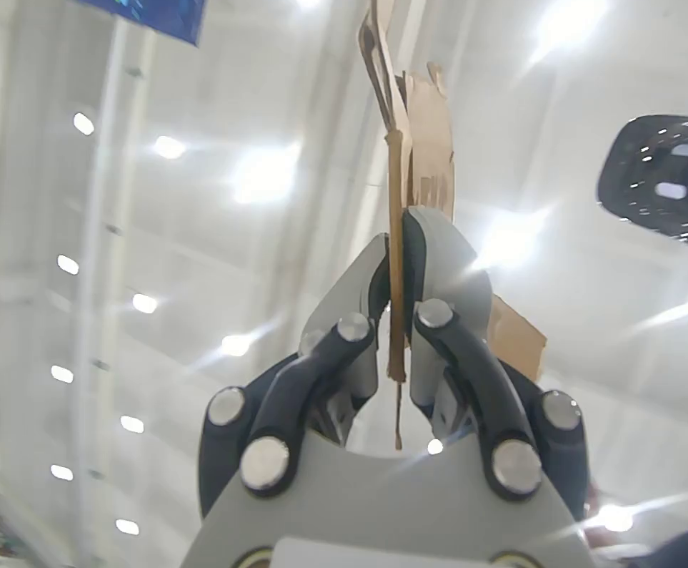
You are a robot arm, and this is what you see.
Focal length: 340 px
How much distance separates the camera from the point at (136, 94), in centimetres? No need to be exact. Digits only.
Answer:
414
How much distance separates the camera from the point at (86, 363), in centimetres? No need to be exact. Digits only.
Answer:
511
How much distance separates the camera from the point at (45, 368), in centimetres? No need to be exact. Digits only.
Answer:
523
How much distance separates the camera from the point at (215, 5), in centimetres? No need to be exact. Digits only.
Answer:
403
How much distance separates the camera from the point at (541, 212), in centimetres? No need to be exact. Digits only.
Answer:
367
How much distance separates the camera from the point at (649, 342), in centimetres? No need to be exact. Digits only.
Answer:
341
